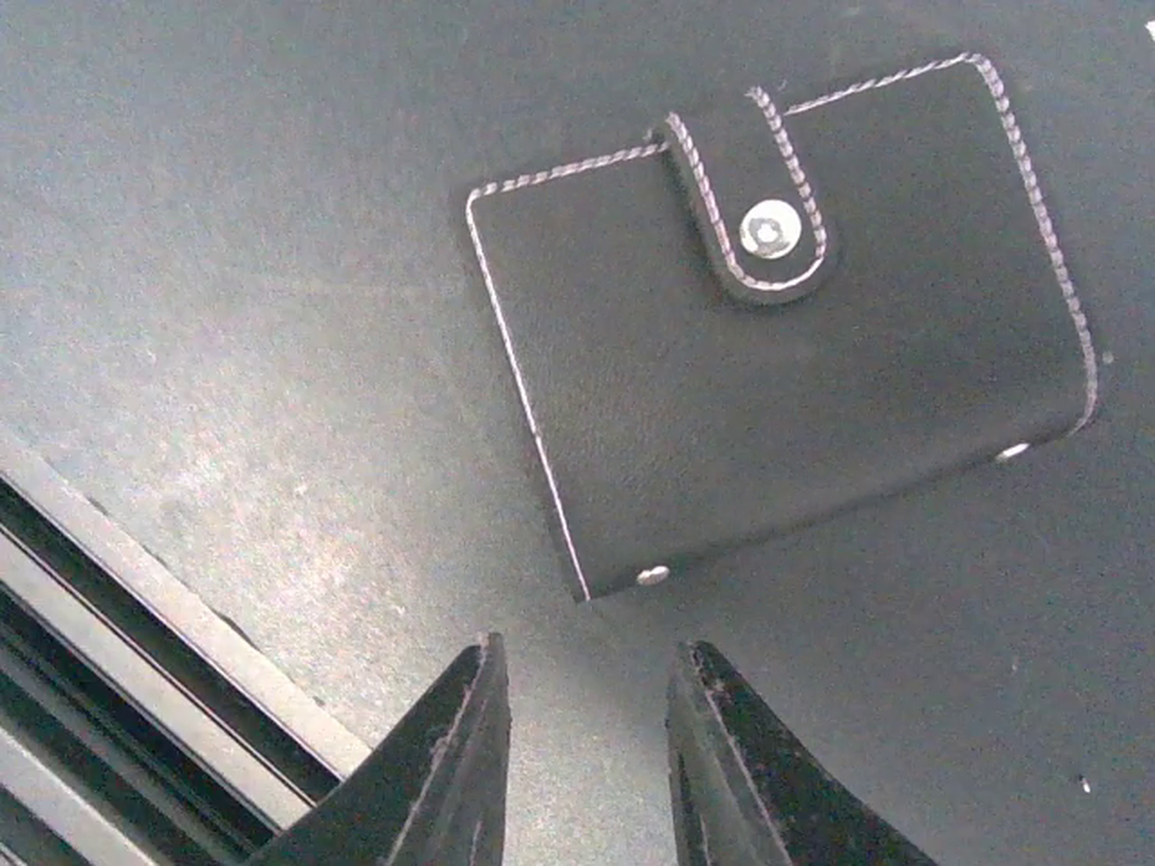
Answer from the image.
the card holder measured width ... 10.4 centimetres
estimated depth of the card holder ... 12.8 centimetres
